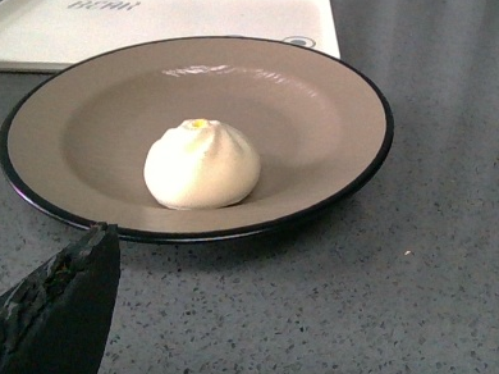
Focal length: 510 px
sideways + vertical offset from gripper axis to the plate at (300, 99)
It's 0.4 inches to the right and 3.7 inches down.

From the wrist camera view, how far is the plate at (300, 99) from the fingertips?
The gap is 10.2 inches.

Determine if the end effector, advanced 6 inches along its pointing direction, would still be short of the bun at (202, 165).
No.

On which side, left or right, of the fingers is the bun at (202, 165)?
My answer: left.

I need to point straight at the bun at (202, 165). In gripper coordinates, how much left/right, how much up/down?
To line the gripper up with the bun at (202, 165) in its own frame, it should move 1.6 inches to the left and 2.6 inches down.

